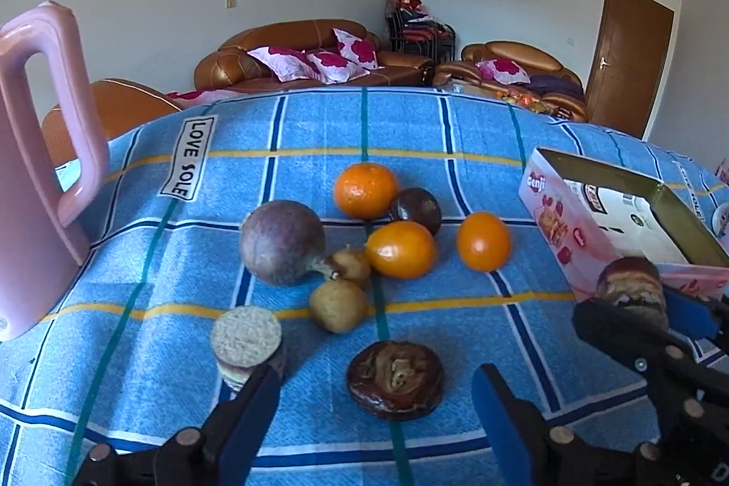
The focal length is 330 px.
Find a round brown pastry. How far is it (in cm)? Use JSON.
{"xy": [395, 380], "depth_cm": 12.8}
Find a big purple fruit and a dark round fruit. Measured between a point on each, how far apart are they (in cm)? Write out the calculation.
Big purple fruit: pixel (281, 250), depth ~ 15.9 cm
Dark round fruit: pixel (415, 208), depth ~ 21.1 cm
Offset across the image ~ 7.9 cm
Depth offset = 21.1 - 15.9 = 5.2 cm
Distance = sqrt(offset across the image**2 + depth offset**2) = sqrt(7.9**2 + 5.2**2) = 9.5 cm
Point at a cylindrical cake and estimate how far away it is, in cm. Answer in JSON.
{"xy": [246, 345], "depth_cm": 12.8}
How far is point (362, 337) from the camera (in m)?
0.169
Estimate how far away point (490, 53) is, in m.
2.885
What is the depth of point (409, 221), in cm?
19.4
